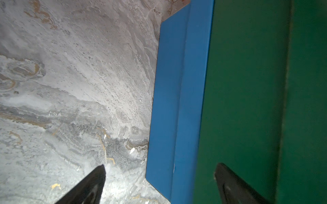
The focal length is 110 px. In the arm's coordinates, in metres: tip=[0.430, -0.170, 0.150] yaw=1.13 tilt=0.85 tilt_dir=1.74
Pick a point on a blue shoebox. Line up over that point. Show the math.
Blue shoebox: at (177, 88)
Where the gripper would land: (106, 135)
Error right in the picture ≈ 0.095 m
Error up in the picture ≈ 0.073 m
Picture right, in the arm's axes = (cos(yaw), sin(yaw)) = (cos(1.13), sin(1.13)) = (0.427, 0.904)
Picture up, in the arm's axes = (-sin(yaw), cos(yaw)) = (-0.904, 0.427)
Move = error right · picture right + error up · picture up = 0.095 · (0.427, 0.904) + 0.073 · (-0.904, 0.427) = (-0.025, 0.117) m
Target = tip + move = (0.430, -0.170) + (-0.025, 0.117) = (0.405, -0.053) m
Length of the move = √((-0.025)² + 0.117²) = 0.120 m
Lined up to begin with (within 0.02 m)? 0.120 ≥ 0.02, so no
